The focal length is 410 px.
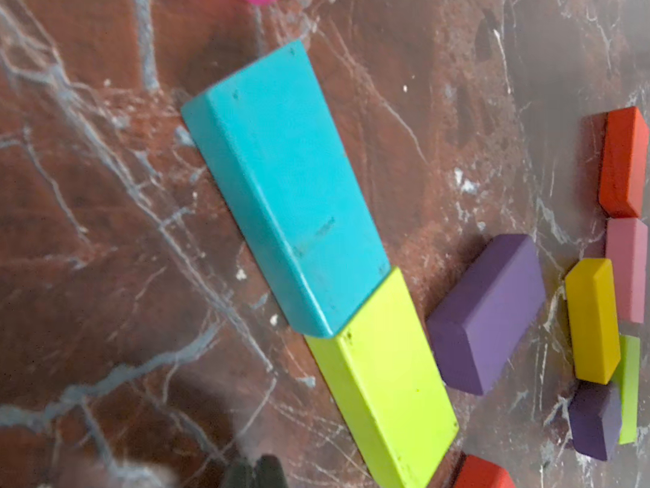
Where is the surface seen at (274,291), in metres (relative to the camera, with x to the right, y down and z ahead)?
(-0.014, 0.011, 0.103)

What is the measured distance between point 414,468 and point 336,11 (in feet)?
0.42

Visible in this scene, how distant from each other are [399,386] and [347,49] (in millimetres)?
93

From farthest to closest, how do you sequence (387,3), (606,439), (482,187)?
(606,439) → (482,187) → (387,3)

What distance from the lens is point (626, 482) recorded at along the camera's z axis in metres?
0.34

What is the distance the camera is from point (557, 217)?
244 mm

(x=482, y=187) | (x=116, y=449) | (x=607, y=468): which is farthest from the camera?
(x=607, y=468)

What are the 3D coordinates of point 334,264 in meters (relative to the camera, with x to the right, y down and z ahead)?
(0.001, 0.005, 0.100)

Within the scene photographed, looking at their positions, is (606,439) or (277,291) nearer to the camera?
(277,291)

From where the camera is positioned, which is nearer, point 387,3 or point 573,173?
point 387,3

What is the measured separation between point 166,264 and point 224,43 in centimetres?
5.1

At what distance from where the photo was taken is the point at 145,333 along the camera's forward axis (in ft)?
0.27

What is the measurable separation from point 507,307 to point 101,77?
153mm

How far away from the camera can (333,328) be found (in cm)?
10.0

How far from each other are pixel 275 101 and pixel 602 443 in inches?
10.27

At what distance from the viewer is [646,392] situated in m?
0.38

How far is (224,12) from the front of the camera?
9.5cm

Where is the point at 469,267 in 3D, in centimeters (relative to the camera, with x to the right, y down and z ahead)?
(5.5, 0.9, 17.4)

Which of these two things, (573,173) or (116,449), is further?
(573,173)

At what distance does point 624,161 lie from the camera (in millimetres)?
286

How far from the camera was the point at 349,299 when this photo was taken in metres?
0.10

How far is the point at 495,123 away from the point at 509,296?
72mm

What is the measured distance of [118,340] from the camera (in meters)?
0.08
